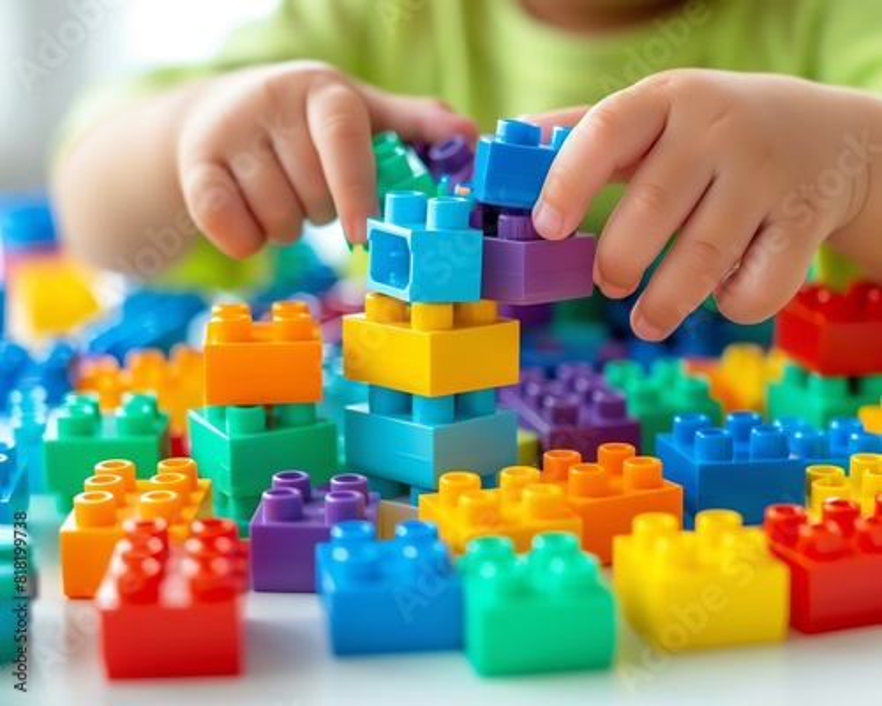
Distance (the green building block at <535, 608>, the yellow building block at <701, 583>): 40 mm
the green building block at <535, 608> grip opening: 31 mm
the red building block at <175, 604> span across: 35 mm
camera depth of the red building block at <175, 604>: 399 mm
the blue building block at <429, 436> longest dimension: 43 mm
